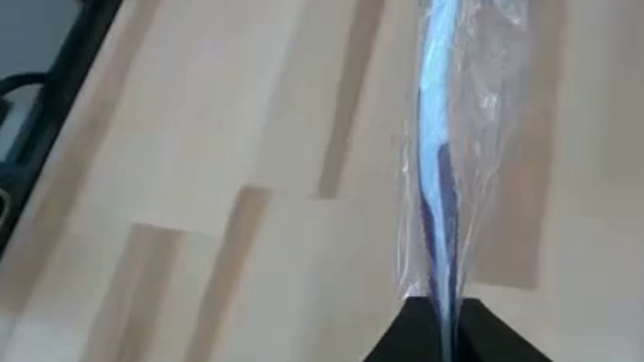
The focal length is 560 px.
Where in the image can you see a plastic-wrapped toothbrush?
(448, 171)

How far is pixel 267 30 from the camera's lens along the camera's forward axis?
0.295 metres

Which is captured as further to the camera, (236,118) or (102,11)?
(102,11)

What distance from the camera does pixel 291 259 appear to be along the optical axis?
236mm

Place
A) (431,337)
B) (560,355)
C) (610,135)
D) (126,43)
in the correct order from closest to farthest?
(431,337), (560,355), (610,135), (126,43)

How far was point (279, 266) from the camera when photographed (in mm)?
235

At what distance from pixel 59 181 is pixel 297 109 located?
0.115 meters

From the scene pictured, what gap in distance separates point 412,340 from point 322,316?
0.144 m

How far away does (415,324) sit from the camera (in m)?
0.088

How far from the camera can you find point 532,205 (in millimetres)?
227

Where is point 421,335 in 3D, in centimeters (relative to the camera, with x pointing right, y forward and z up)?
(1.5, 8.4, -2.4)

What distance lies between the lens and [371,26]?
285 millimetres

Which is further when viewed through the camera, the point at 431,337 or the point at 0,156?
the point at 0,156

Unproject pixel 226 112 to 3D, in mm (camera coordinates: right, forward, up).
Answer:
(-44, 276, 32)

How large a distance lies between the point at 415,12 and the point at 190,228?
0.152 m

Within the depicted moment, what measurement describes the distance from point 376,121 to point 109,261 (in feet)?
0.434

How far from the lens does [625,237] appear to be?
0.699 feet

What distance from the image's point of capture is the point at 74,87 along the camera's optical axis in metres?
0.299
